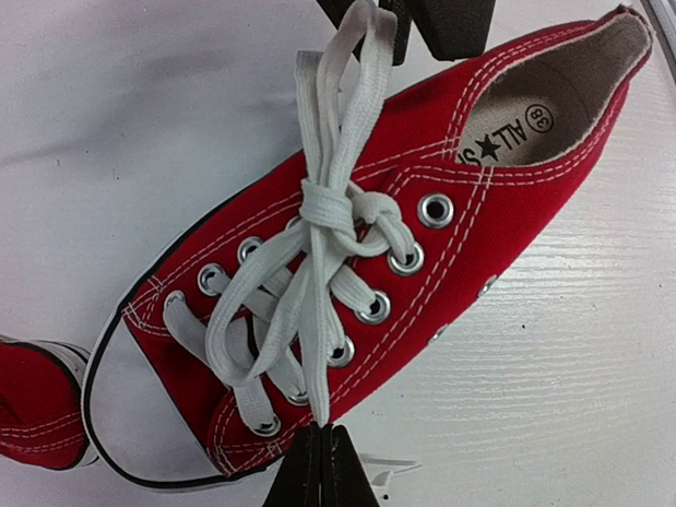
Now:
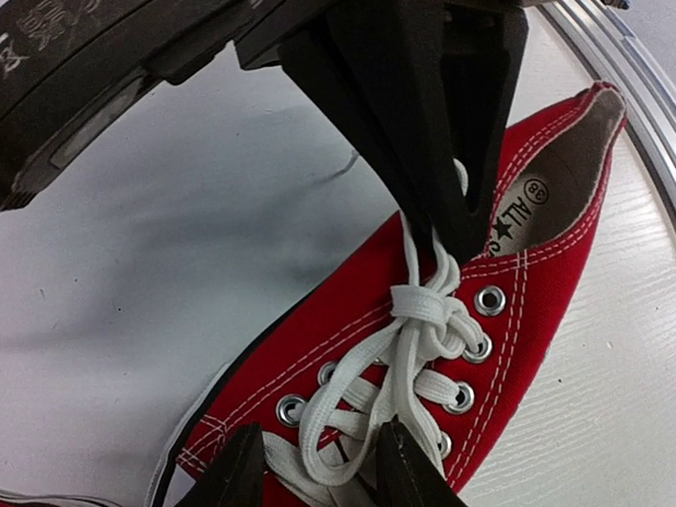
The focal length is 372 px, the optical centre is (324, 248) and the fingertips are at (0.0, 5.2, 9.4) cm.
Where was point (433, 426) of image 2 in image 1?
[337, 330]
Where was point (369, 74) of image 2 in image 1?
out of view
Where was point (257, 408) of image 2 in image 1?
[186, 272]
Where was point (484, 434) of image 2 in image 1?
[390, 352]
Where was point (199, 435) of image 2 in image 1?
[142, 292]
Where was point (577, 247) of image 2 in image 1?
[552, 184]
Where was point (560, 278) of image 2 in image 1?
[525, 211]
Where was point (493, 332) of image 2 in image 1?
[428, 247]
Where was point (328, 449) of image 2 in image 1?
[237, 323]
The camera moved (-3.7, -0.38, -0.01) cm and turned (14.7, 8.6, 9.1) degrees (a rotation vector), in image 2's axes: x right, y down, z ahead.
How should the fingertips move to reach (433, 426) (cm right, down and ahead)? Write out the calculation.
Match in image 1: (337, 330)
Lens distortion: too large to triangulate
Depth ≈ 9.0 cm
Right of the camera ≈ 2.9 cm
Down from the camera ≈ 4.8 cm
From the fingertips = (right, down, depth) − fingertips = (2.9, 4.8, 9.0) − (0.0, 5.2, 9.4) = (2.9, -0.4, -0.4) cm
If I closed now, would that point be between the fingertips? maybe
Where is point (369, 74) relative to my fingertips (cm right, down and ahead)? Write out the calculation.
Match in image 1: out of view, so can't triangulate
Depth ≈ 7.5 cm
Right of the camera ≈ 1.0 cm
Down from the camera ≈ -3.8 cm
From the fingertips = (right, down, depth) − fingertips = (1.0, -3.8, 7.5) − (0.0, 5.2, 9.4) = (1.0, -9.0, -1.9) cm
If I closed now, would that point be between the fingertips? no
